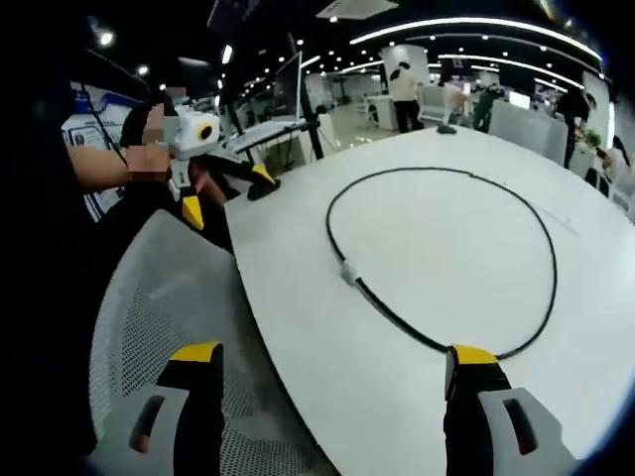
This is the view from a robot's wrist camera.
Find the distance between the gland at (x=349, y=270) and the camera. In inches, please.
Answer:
10.4
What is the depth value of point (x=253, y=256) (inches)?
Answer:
13.9
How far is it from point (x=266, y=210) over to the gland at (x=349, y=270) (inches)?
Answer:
11.3
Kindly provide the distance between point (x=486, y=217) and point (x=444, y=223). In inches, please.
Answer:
3.7
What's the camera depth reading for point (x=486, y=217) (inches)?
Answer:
11.7
